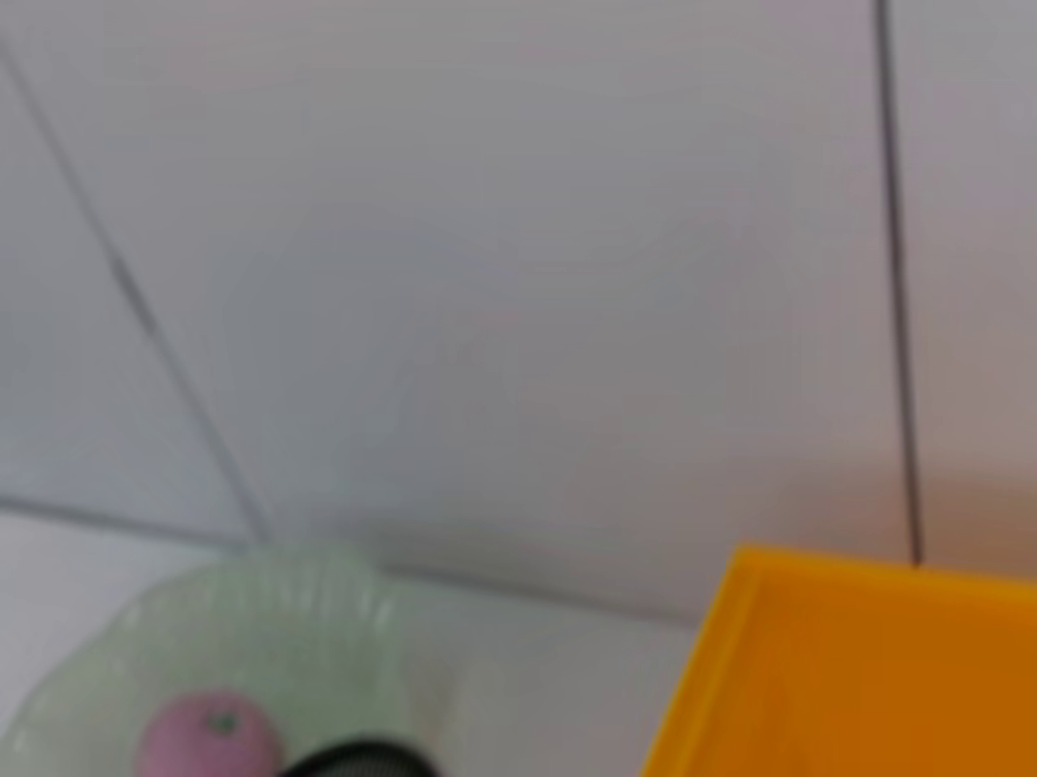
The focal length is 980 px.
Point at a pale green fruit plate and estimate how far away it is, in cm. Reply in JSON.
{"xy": [282, 627], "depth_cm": 54.3}
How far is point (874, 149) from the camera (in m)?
0.321
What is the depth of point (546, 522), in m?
0.514
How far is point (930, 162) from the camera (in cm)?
31.8
